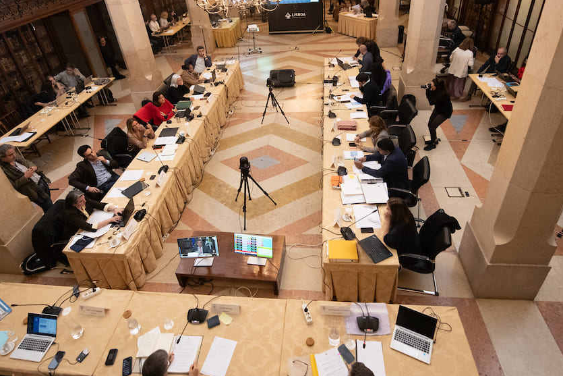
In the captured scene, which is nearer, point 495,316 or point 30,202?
point 495,316

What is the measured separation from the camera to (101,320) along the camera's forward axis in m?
4.40

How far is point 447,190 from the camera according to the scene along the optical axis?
6.98 m

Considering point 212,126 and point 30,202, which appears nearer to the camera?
point 30,202

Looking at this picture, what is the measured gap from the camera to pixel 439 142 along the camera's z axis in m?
8.35

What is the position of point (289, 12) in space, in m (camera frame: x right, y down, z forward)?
(0.35, -7.53, 16.44)

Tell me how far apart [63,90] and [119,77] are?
3.53 metres

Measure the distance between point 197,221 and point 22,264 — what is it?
8.82ft

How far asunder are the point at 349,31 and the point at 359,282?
1332 cm

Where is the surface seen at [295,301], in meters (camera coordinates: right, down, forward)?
(0.16, 1.23, 4.37)

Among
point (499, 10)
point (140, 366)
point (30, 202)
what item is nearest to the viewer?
point (140, 366)

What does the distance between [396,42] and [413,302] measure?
11.5 metres

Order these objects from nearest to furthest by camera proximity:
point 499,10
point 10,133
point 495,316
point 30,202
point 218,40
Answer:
1. point 495,316
2. point 30,202
3. point 10,133
4. point 499,10
5. point 218,40

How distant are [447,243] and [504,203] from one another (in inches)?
31.1

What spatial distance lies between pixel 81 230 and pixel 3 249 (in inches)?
58.7

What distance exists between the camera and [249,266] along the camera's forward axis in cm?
532

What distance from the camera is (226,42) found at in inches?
622

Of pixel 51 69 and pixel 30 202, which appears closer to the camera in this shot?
pixel 30 202

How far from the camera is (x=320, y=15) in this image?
643 inches

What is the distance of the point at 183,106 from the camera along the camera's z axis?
27.5 feet

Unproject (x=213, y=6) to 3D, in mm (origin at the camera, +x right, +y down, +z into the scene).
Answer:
(-1347, -3601, 7606)

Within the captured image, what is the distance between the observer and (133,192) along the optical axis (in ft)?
19.8

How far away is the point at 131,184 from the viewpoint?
6.24m
